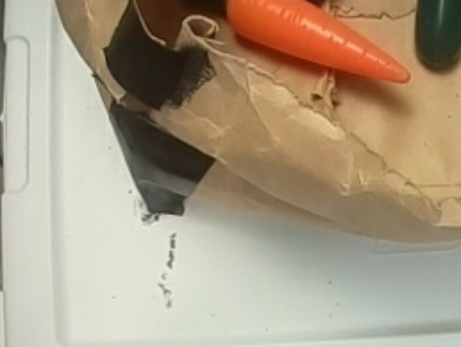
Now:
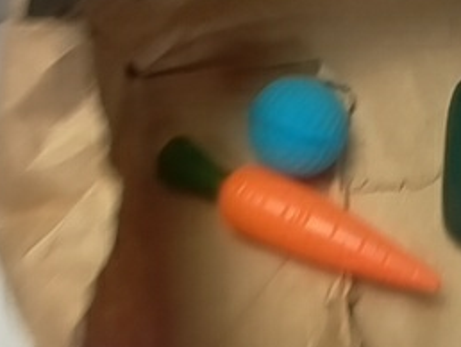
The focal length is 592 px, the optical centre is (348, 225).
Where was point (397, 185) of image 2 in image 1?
[378, 14]
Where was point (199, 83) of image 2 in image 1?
out of view
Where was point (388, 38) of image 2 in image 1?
out of view
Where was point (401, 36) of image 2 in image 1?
out of view
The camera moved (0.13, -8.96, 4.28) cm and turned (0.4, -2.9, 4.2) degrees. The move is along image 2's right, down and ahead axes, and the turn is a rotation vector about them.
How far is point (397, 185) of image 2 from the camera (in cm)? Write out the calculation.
Match in image 1: (378, 14)
Lens distortion: small
With the camera's turn undone = (378, 14) rotated by (-0.4, 2.9, -4.2) degrees = (393, 15)
Shift in y = 15 − 185 = -170 px
Pixels from centre = 15 − 225 = -210 px
Depth = (focal length × move down − pixels from centre × move ahead) / shift = (592 × (-8.96) − (-210) × 4.28) / (-170) = (-5304.32 − (-898.8)) / (-170) = -4405.52 / (-170) = 25.9 cm
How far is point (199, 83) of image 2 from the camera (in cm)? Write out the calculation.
Match in image 1: out of view, so can't triangulate
Depth by eye ≈ 26.6 cm
